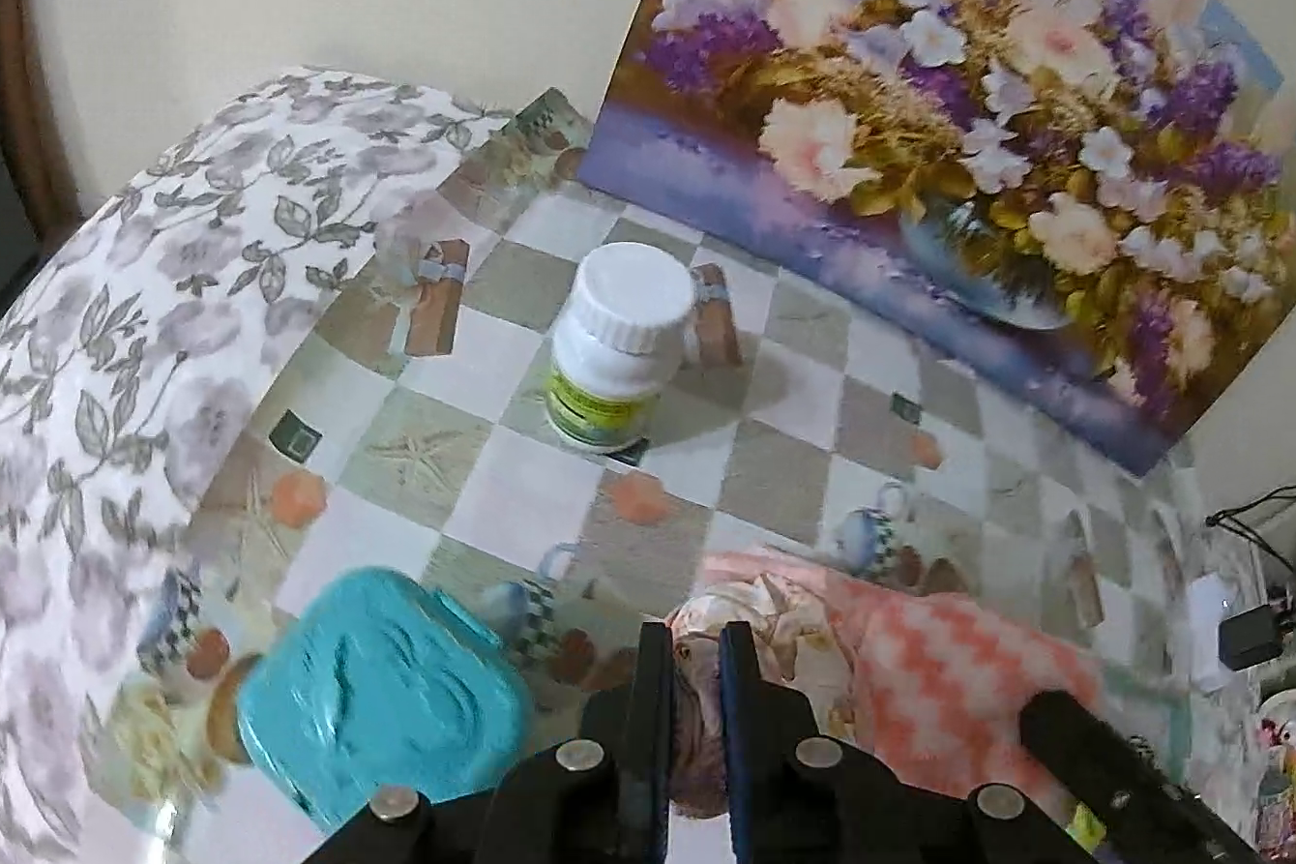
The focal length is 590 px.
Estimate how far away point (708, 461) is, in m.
0.332
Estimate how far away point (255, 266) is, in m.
0.295
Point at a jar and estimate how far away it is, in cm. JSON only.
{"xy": [617, 344], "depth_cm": 23.7}
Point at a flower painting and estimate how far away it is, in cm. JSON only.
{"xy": [912, 65], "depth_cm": 29.9}
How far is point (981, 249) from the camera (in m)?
0.380
